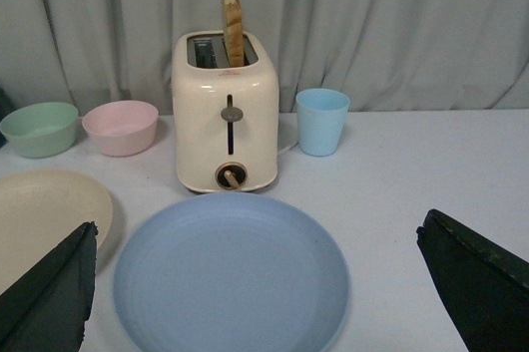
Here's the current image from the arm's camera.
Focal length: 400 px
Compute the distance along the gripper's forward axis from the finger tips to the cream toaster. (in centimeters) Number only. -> 32.9
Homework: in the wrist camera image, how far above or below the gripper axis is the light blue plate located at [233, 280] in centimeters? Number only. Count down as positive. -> 25.7
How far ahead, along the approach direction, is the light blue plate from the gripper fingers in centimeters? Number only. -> 19.7
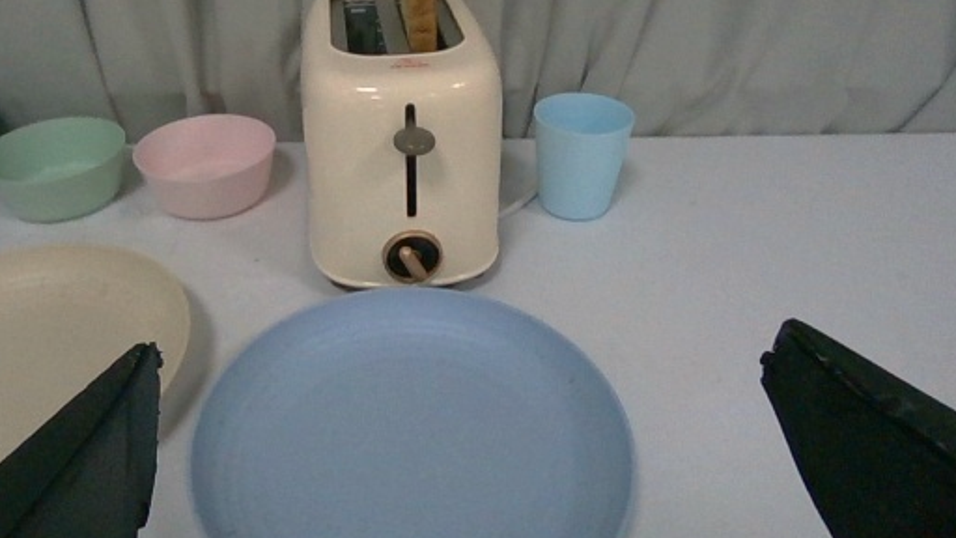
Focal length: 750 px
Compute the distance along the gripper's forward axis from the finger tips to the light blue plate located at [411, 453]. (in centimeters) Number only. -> 19.6
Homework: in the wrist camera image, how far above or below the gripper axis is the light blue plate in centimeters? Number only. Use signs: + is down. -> 25.6
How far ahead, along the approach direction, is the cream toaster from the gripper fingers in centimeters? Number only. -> 32.8
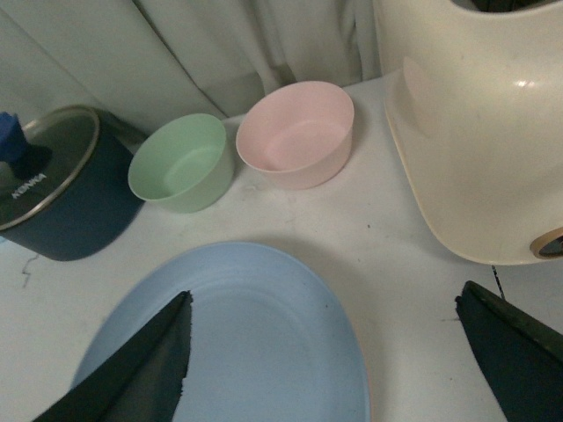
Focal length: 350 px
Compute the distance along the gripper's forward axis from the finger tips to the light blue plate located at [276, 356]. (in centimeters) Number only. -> 9.6
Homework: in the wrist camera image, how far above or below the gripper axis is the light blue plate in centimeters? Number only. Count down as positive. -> 15.1
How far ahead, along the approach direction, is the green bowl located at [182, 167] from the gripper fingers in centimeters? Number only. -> 31.1
